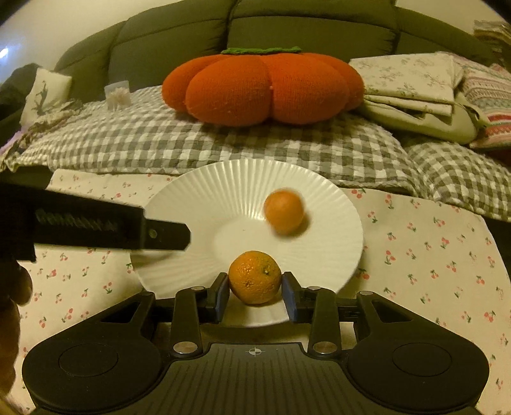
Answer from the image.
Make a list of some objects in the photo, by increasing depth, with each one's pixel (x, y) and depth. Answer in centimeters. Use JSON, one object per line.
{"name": "white plate", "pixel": [221, 204], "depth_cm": 26.9}
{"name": "orange pumpkin cushion", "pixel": [235, 87], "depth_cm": 27.9}
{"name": "folded floral fabric", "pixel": [433, 78], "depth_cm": 33.1}
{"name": "checkered blanket", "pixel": [147, 136], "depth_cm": 35.6}
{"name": "clear plastic container", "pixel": [118, 95], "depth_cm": 49.5}

